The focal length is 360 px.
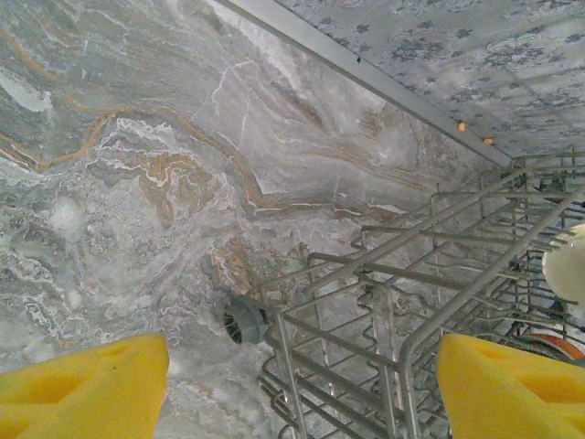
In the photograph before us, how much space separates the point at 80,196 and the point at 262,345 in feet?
0.570

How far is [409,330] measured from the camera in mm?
419

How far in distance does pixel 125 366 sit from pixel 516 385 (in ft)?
0.248

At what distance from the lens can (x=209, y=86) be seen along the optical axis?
25.1 cm

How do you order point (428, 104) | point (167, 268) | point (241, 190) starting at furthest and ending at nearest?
point (428, 104) > point (241, 190) > point (167, 268)

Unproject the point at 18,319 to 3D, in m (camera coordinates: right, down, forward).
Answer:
(-0.150, 0.054, 0.191)

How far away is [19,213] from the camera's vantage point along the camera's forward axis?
18.9cm

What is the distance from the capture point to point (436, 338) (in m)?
0.459

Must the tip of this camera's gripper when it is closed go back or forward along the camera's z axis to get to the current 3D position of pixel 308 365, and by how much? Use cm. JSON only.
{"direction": "forward", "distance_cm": 9.7}

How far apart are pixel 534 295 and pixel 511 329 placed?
0.076 metres

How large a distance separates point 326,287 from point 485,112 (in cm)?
31.7

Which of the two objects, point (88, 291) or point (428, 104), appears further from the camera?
point (428, 104)

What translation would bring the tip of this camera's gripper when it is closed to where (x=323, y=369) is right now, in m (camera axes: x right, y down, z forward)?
(0.012, 0.041, 0.089)

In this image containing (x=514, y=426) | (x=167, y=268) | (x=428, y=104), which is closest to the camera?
(x=514, y=426)

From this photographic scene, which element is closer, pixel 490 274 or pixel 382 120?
pixel 490 274

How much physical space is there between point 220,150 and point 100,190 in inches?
3.33

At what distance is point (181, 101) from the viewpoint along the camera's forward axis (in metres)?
0.239

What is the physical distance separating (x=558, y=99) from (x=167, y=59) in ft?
1.348

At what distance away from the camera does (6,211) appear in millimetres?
186

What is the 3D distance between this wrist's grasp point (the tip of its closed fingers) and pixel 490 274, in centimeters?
11.8

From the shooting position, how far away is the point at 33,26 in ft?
0.618

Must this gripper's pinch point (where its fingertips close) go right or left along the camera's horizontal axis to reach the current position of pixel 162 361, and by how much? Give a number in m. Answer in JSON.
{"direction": "left", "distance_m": 0.036}

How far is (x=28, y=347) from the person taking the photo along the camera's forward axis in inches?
7.65

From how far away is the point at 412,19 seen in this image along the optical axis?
0.300m

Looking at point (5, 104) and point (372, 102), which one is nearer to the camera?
point (5, 104)

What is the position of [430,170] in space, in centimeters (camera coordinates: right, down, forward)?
(15.9, -5.9, 42.8)

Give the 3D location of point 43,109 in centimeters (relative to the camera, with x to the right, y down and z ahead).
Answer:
(-13.8, -6.0, 19.3)
